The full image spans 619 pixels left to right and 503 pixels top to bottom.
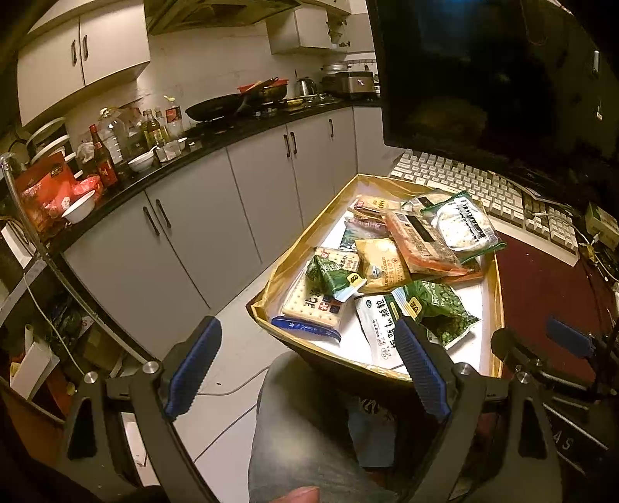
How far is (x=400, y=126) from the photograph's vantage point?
43.5 cm

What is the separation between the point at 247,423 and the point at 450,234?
902mm

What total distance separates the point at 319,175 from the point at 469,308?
1304mm

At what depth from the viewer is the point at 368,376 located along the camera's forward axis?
0.16 metres

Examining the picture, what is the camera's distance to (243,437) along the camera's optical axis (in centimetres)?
67.9

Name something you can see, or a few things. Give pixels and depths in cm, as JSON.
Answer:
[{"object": "tray", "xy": [271, 279], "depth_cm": 22.3}]

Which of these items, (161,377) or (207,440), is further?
(207,440)

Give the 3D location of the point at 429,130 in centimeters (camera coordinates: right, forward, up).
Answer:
(25.6, 40.0, 26.5)

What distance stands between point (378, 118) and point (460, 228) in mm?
1501

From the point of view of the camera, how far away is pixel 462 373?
0.06 m

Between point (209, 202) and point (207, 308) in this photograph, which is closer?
point (209, 202)

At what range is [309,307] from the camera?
0.22m

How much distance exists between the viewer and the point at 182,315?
92.9 centimetres

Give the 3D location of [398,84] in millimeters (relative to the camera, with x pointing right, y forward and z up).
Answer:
(188, 368, 352)

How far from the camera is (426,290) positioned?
0.18 metres

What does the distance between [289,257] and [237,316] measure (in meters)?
0.96

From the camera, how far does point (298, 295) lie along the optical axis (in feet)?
0.76

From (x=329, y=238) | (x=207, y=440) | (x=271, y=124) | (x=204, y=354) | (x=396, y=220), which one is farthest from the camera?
(x=271, y=124)
